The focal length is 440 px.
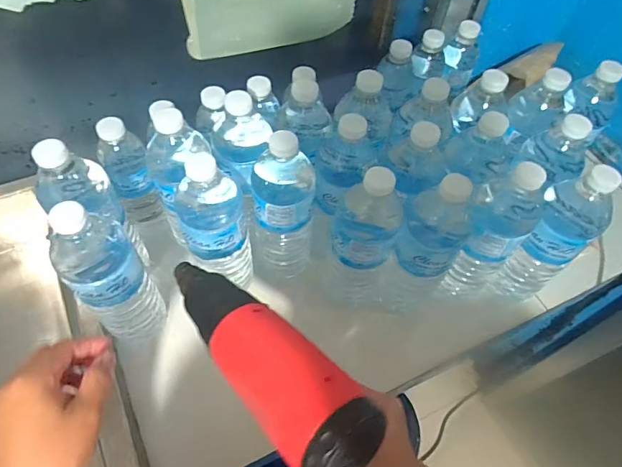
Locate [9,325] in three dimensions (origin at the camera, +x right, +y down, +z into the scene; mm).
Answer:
(-473, 145, 678)

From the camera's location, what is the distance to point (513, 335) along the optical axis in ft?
3.966

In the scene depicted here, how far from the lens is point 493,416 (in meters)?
1.382

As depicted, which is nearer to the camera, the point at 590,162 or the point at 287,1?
the point at 287,1

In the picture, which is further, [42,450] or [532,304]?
[532,304]

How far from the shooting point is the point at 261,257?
644mm

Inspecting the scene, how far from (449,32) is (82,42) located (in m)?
0.534

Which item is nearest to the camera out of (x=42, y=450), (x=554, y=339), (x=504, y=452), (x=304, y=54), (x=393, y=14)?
(x=42, y=450)

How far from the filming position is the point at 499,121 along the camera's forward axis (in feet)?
1.645

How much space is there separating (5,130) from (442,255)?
54.5 centimetres

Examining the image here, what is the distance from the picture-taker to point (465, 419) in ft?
4.592

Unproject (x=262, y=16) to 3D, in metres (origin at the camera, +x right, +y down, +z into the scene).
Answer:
(-0.062, -0.279, 0.565)

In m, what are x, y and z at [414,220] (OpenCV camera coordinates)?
(0.118, -0.015, 0.499)

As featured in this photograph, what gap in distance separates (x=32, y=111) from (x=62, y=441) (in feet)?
1.366

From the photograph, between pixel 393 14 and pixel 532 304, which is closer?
pixel 532 304

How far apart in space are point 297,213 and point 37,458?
33.8 centimetres

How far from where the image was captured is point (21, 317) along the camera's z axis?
2.252 ft

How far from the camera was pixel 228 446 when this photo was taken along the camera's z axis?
54.6 cm

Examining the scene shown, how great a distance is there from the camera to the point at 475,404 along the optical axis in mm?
1401

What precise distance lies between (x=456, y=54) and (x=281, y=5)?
1.244ft

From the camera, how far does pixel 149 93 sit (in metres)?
0.567

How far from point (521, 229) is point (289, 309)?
0.316 m

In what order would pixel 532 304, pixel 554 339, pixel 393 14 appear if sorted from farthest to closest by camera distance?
1. pixel 554 339
2. pixel 393 14
3. pixel 532 304
